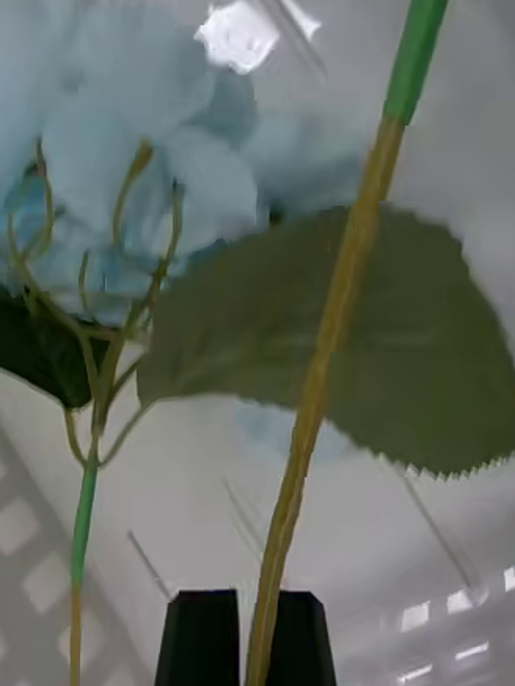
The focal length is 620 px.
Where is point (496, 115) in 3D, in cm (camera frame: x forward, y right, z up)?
(20.2, 8.0, 7.7)

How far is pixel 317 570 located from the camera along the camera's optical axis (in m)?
0.24

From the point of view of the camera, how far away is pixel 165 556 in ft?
0.86

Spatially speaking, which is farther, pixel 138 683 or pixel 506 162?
pixel 138 683

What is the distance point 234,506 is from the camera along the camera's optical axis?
9.84 inches

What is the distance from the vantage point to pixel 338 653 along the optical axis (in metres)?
0.25

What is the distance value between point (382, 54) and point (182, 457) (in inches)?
6.69

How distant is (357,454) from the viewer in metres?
0.23

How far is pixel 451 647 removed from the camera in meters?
0.23

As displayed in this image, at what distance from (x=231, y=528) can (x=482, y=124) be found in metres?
0.18

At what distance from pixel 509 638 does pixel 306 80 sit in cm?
21.3

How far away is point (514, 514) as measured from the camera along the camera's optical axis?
8.74 inches

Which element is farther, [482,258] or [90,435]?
[90,435]

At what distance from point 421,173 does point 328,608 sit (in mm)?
168

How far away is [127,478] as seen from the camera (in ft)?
0.85

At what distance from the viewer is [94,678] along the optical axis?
244 mm

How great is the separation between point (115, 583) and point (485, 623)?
5.87 inches

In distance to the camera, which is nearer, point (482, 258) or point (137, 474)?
point (482, 258)

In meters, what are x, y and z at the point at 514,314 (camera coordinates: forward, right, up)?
(0.212, 0.088, 0.010)

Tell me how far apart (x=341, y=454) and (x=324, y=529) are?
0.103 ft

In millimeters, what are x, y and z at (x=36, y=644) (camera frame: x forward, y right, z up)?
(233, -82, -112)
